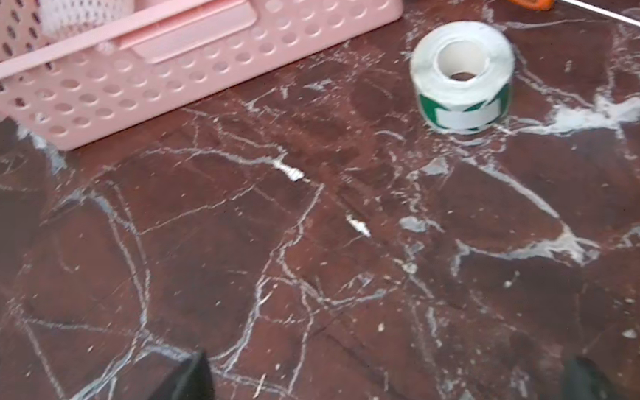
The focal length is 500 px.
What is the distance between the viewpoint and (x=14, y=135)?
0.366 meters

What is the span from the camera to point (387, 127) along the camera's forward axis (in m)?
0.279

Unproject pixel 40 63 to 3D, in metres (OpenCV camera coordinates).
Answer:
(-0.136, -0.065, 0.256)

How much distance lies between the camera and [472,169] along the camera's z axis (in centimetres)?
25.3

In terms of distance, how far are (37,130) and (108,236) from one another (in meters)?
0.075

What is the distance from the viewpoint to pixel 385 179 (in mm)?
267

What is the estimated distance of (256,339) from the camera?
254mm

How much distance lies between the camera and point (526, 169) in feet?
0.804

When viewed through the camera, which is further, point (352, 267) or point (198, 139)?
point (198, 139)

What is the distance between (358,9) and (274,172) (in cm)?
10.3

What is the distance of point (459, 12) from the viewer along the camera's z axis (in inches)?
11.72

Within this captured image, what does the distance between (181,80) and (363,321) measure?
0.553 ft

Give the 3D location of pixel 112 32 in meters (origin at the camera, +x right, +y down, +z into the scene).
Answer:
(-0.102, -0.079, 0.250)

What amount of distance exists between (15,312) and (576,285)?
0.940 ft

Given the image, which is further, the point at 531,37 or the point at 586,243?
the point at 531,37

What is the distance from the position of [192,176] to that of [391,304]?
13.9cm

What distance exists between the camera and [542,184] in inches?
9.42

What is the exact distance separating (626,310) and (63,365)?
26.5cm

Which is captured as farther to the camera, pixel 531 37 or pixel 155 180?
pixel 155 180

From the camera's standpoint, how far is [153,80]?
299 millimetres

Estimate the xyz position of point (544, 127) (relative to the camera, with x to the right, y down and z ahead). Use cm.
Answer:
(12.0, -3.6, 25.0)

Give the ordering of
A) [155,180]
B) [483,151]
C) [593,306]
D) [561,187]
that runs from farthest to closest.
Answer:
[155,180] → [483,151] → [561,187] → [593,306]

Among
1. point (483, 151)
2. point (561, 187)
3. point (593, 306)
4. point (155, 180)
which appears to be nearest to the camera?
point (593, 306)
